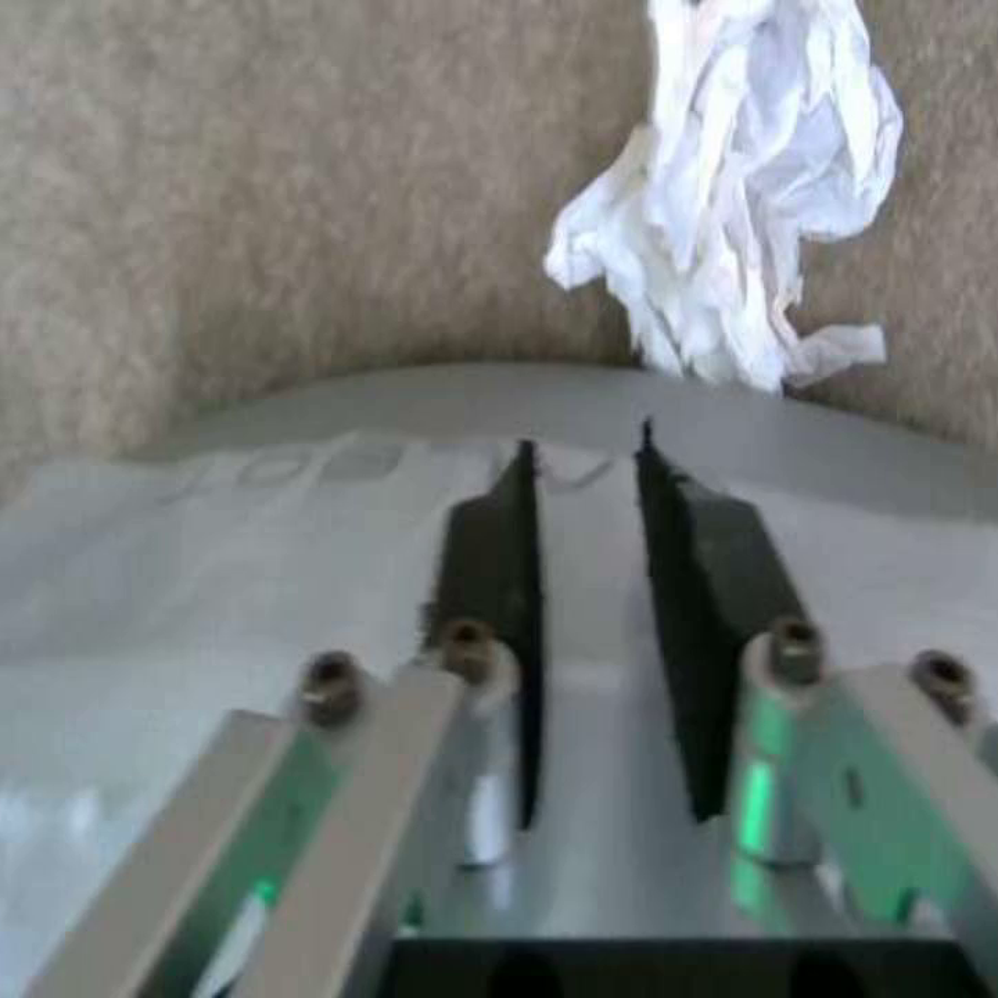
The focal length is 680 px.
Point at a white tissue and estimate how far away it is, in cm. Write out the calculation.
Pixel: (764, 150)
Opposite edges: (595, 180), (880, 201)
Size in pixels = √((880 - 595)² + (201 - 180)²) = 286 px
Physical size ≈ 7.2 cm
Depth = focal length · physical size / size in pixels = 680 · 7.2 / 286 = 17.1 cm
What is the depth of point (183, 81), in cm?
20.8
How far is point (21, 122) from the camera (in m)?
0.226
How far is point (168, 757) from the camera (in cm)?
11.6
